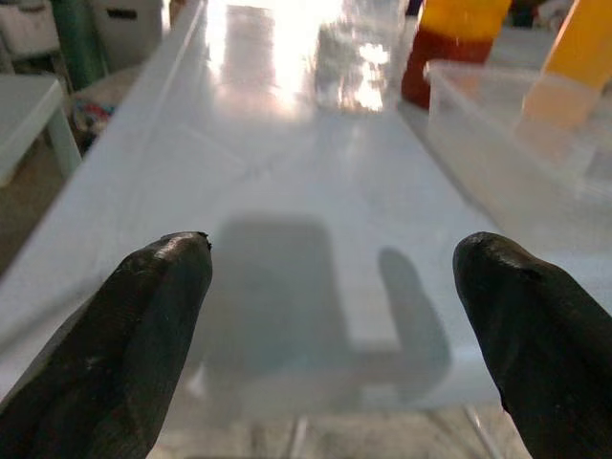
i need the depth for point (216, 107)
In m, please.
~0.273 m
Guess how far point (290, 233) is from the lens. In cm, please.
~17.1 cm
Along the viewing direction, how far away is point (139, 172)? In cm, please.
~19.6 cm
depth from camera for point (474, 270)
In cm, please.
~9.2 cm
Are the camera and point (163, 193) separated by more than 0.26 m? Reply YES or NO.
NO
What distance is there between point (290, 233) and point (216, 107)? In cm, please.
~14.7 cm
